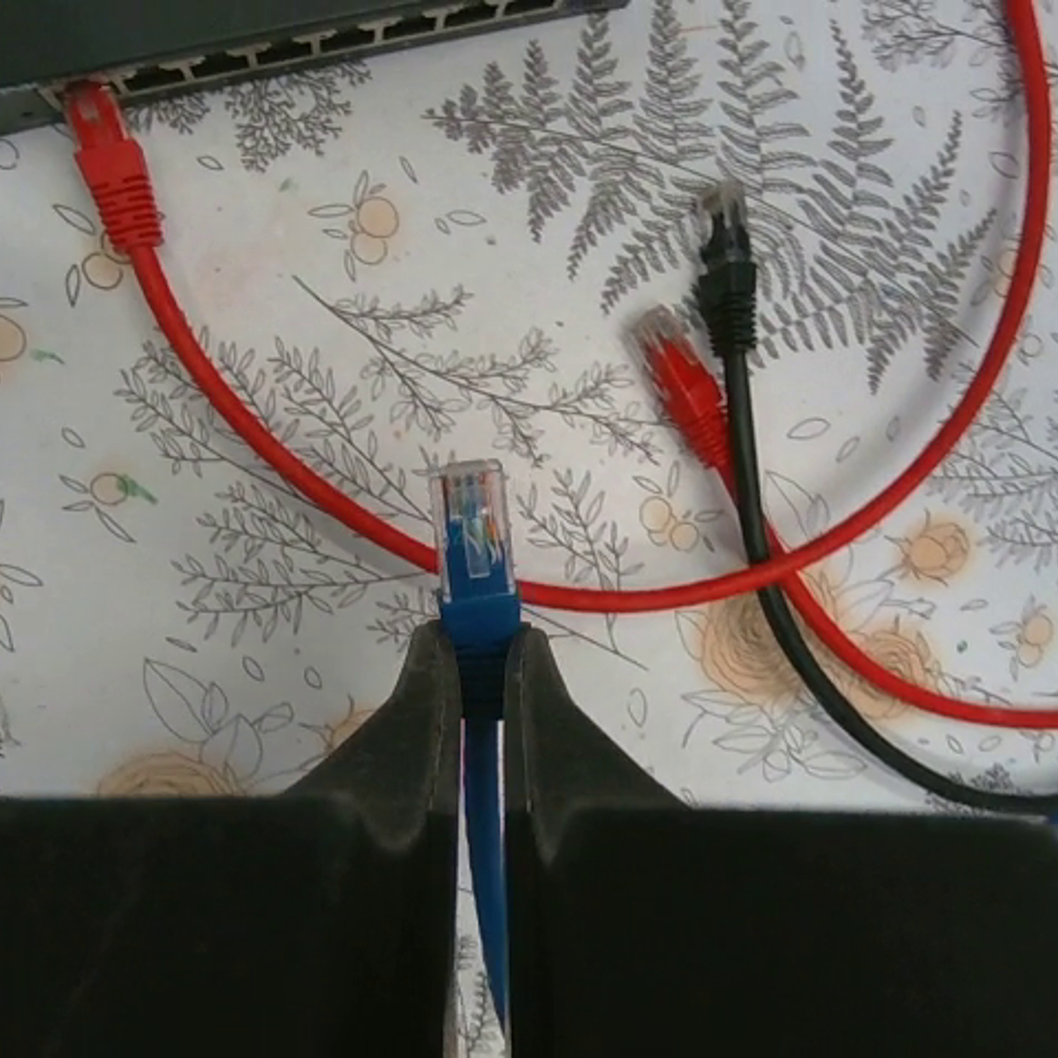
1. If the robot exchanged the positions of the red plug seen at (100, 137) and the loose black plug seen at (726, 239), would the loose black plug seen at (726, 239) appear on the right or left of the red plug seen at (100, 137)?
Left
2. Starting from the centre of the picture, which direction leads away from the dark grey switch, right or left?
Right
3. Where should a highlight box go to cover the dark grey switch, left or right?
Left
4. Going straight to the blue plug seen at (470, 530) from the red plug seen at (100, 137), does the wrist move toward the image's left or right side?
Right
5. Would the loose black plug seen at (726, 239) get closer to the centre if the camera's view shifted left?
No
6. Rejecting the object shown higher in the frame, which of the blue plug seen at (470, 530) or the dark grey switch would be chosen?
The blue plug
